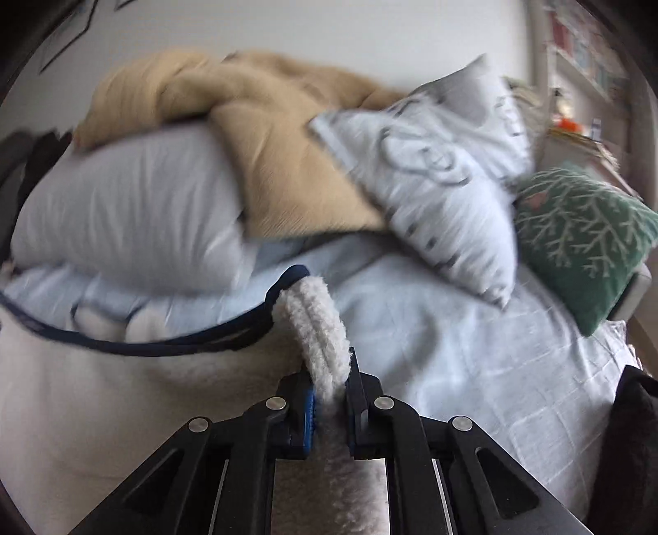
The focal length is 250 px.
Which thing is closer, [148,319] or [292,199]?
[148,319]

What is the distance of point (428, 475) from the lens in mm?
45

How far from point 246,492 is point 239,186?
29.3cm

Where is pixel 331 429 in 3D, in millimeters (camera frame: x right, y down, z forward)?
(0, 53, 85)

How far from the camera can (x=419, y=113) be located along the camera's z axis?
1.280 feet

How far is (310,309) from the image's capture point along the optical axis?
107 mm

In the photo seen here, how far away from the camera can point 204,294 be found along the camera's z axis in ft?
0.909

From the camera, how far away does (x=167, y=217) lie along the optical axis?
24.4cm

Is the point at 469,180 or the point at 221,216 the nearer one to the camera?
the point at 221,216

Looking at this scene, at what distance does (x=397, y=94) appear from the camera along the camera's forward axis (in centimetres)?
60.1

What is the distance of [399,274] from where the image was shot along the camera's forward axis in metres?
0.337

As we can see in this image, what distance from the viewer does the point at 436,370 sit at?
21.6 cm

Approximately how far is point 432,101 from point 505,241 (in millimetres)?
333

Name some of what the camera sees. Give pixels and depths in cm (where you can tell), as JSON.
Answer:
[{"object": "binding", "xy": [164, 344]}, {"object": "white branch motif", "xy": [584, 239]}, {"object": "white patterned pillow", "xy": [444, 173], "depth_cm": 29.4}, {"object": "fleece", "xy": [123, 412]}]

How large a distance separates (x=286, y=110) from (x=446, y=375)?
355 mm

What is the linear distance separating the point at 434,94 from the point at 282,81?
1.080 feet

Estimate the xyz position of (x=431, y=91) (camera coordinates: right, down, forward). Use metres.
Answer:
(0.214, -0.418, 0.386)

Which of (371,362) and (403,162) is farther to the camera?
(403,162)
